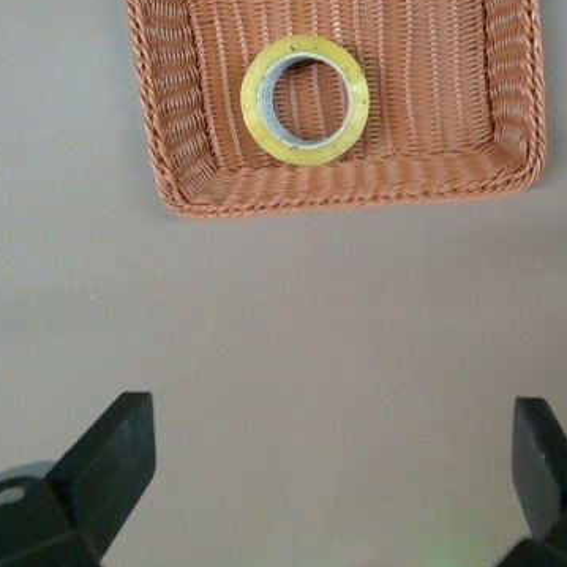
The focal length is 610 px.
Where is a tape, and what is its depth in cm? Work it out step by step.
Position in the image: (296, 49)
Edges: (304, 35), (304, 165)
Size in the image = 165 − 35 = 130 px
True size ≈ 11.3 cm
Depth = focal length × true size ÷ size in the image = 610 × 11.3 ÷ 130 = 53.0 cm
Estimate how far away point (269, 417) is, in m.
0.65
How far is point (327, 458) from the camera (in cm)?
65.0
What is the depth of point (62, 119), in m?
0.60
